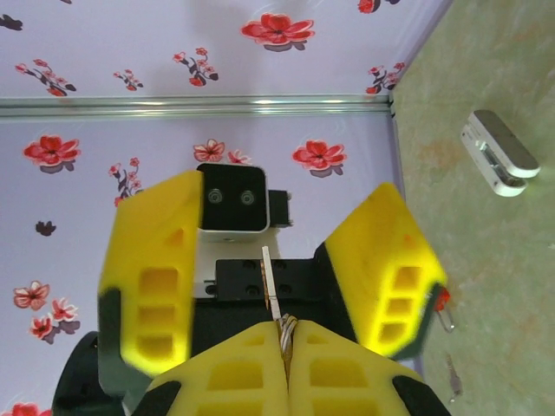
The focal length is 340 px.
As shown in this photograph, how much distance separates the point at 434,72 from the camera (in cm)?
51.6

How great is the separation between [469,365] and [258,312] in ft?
1.384

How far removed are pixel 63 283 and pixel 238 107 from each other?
1.691 feet

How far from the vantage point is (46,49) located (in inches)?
22.72

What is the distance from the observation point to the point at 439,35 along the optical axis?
1.627ft

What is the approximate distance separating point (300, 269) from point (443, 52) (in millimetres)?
466

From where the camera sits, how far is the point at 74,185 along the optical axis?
716 mm

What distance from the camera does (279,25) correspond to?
1.780 ft

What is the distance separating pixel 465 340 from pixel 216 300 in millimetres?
430

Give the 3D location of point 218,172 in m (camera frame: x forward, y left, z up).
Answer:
(0.194, 0.035, 0.021)

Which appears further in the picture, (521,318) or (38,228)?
(38,228)

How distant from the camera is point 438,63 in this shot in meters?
0.501

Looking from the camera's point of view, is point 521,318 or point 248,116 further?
point 248,116

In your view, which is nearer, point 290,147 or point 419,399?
point 419,399

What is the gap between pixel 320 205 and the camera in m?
0.729

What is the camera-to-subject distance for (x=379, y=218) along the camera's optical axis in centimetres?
11.4

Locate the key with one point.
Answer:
(270,282)

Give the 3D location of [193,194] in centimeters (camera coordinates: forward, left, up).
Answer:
(8.8, 2.2, 0.4)
